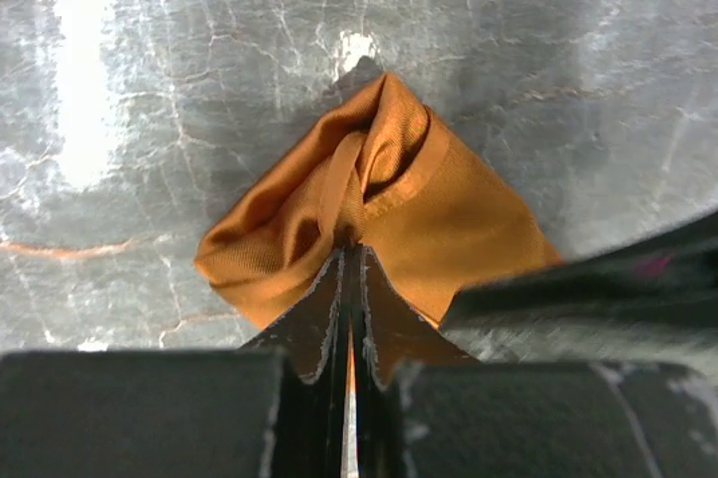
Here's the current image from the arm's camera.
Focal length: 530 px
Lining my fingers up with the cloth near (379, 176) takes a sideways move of 0.3 inches to the right.
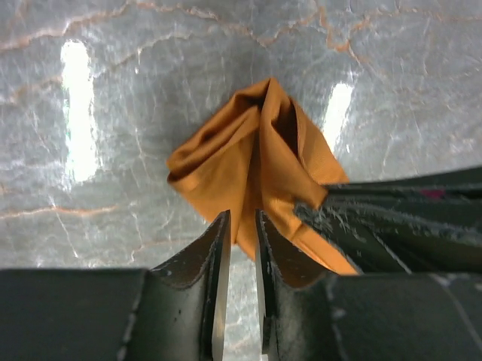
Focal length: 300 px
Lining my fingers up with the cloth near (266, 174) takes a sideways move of 0.5 inches to the right.
